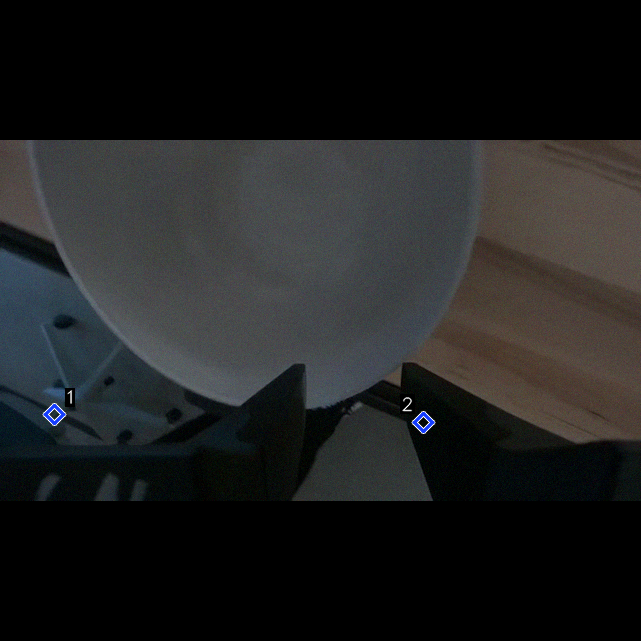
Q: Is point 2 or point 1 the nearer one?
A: Point 2
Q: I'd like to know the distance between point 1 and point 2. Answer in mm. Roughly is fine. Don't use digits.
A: One thousand nine hundred thirty-nine millimetres
